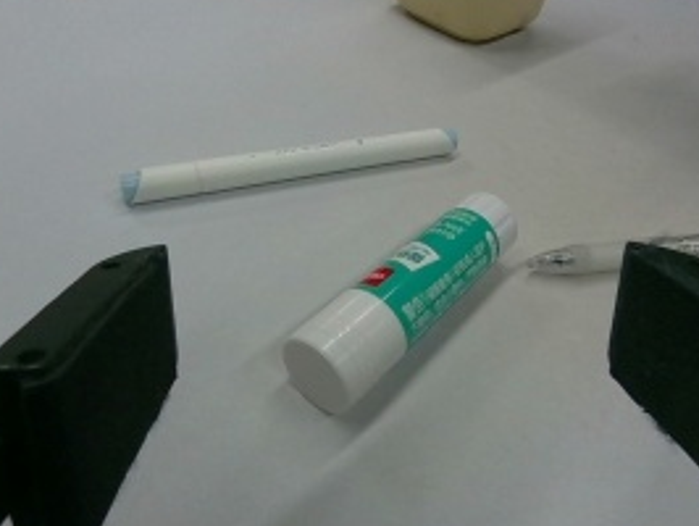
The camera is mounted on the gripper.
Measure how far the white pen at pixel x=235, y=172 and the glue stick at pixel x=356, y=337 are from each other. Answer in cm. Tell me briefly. Just about 9.8 cm.
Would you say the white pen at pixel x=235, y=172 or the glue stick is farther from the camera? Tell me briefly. The more distant is the white pen.
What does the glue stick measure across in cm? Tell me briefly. I'd put it at 2.4 cm.
